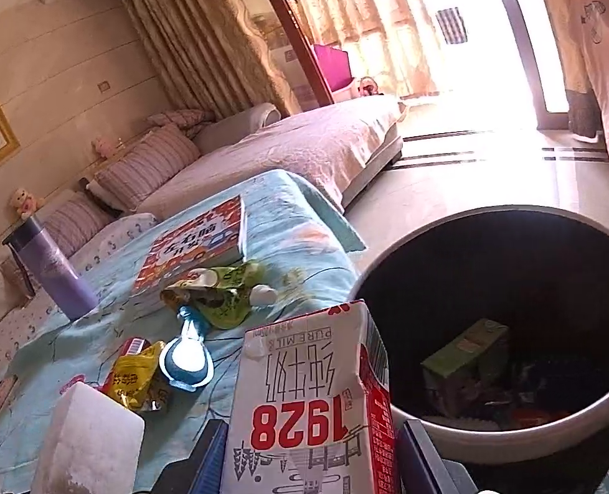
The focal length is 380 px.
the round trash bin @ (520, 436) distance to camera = 126 mm.
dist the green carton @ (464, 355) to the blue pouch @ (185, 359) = 228 mm.
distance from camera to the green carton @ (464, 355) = 286 mm.
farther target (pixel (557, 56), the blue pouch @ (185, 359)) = Pixel (557, 56).
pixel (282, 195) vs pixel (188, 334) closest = Pixel (188, 334).
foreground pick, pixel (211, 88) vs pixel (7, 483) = Pixel (7, 483).
